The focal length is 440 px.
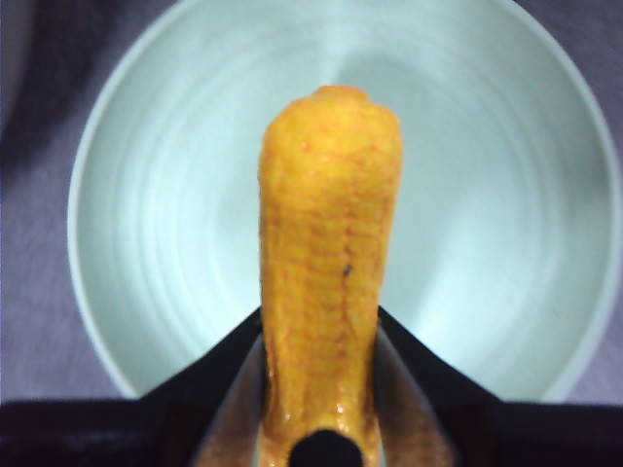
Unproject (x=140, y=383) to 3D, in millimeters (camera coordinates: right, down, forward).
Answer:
(-70, 60, 174)

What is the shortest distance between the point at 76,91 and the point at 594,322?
0.219 metres

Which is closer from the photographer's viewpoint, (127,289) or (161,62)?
(161,62)

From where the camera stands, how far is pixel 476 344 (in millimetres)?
196

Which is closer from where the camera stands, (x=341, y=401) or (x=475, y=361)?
(x=341, y=401)

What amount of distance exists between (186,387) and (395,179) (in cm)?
6.2

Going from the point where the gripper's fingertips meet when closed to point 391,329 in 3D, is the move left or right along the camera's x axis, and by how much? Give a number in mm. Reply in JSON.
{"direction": "right", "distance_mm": 19}

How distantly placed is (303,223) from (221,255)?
9.7 centimetres

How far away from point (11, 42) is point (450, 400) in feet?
0.489

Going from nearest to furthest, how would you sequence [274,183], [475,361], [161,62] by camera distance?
1. [274,183]
2. [161,62]
3. [475,361]

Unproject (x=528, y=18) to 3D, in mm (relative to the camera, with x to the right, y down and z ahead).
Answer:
(70, -71, 147)

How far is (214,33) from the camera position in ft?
0.489

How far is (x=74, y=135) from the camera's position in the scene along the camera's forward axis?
17.4 centimetres

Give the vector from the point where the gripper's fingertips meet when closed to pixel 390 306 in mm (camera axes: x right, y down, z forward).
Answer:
(32, 7, 59)

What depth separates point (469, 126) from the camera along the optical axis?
0.174 metres

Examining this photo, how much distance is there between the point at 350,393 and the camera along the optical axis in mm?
104

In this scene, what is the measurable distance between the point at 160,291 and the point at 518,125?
158 millimetres

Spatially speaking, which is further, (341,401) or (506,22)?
(506,22)

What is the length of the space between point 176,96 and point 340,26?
2.50 inches

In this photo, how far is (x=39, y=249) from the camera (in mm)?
184

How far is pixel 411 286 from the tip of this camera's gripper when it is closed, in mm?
70

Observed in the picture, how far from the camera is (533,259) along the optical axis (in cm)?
18.6

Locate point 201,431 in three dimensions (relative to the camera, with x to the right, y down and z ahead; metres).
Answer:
(-0.020, 0.033, 0.074)

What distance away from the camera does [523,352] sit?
0.615ft

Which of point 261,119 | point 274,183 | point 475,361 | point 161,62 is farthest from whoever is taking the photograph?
point 475,361

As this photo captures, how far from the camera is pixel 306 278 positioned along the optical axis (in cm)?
9.8

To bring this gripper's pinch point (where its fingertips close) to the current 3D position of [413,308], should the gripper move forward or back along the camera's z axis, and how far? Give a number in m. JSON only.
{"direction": "forward", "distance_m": 0.059}
